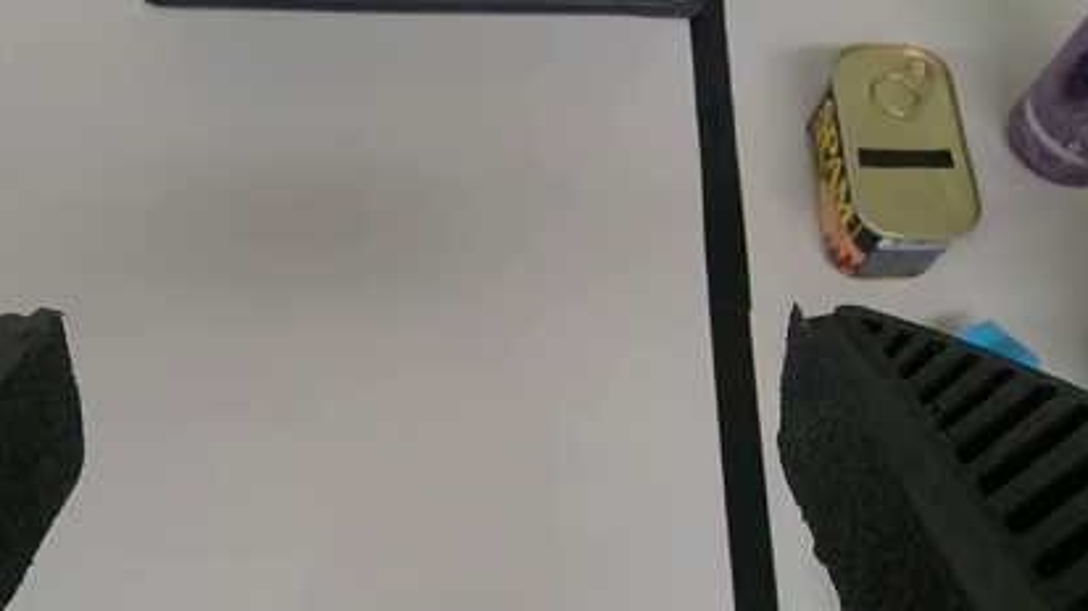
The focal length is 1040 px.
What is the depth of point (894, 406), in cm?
9.2
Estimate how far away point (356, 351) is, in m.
0.463
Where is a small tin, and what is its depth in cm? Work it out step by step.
Position in the image: (899, 183)
Opposite edges: (880, 45), (907, 275)
Span in pixels = √((907 - 880)² + (275 - 45)²) = 232 px
Real span ≈ 10.9 cm
Distance from the camera = focal length × real span / span in pixels = 1040 × 10.9 / 232 = 48.9 cm
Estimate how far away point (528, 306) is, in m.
0.473
